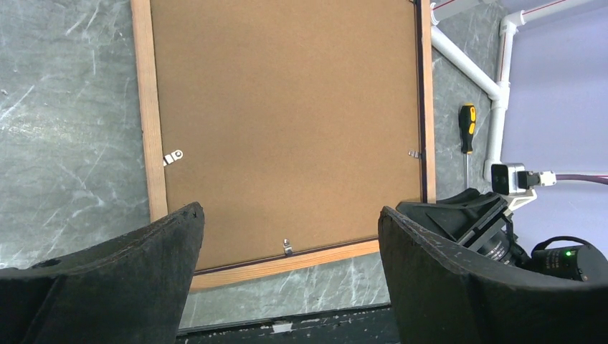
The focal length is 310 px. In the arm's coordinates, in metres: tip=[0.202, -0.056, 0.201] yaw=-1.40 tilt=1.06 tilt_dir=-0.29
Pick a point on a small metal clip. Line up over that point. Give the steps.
Small metal clip: at (287, 249)
Spot straight below the gripper: (179, 193)
Offset right in the image ~ 0.112 m
Offset up in the image ~ -0.065 m
Image right, in the arm's axes = (cos(yaw), sin(yaw)) = (cos(-1.40), sin(-1.40)) = (0.170, -0.985)
Image up, in the arm's axes = (-sin(yaw), cos(yaw)) = (0.985, 0.170)
Move = offset right * image right + offset up * image up = 0.112 * (0.170, -0.985) + (-0.065) * (0.985, 0.170) = (-0.045, -0.121) m
Target = tip + move = (0.202, -0.056) + (-0.045, -0.121) = (0.157, -0.177) m
Distance to move = sqrt((-0.045)**2 + (-0.121)**2) = 0.129 m
Lined up before moving (within 0.02 m)? 0.129 >= 0.02, so no
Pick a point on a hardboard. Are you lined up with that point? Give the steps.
Hardboard: at (285, 73)
Spot straight below the gripper: (179, 193)
Offset right in the image ~ 0.101 m
Offset up in the image ~ 0.127 m
Image right, in the arm's axes = (cos(yaw), sin(yaw)) = (cos(-1.40), sin(-1.40)) = (0.170, -0.985)
Image up, in the arm's axes = (-sin(yaw), cos(yaw)) = (0.985, 0.170)
Move = offset right * image right + offset up * image up = 0.101 * (0.170, -0.985) + 0.127 * (0.985, 0.170) = (0.142, -0.078) m
Target = tip + move = (0.202, -0.056) + (0.142, -0.078) = (0.344, -0.134) m
Distance to move = sqrt(0.142**2 + (-0.078)**2) = 0.162 m
Lined up (within 0.02 m)? 0.162 >= 0.02, so no
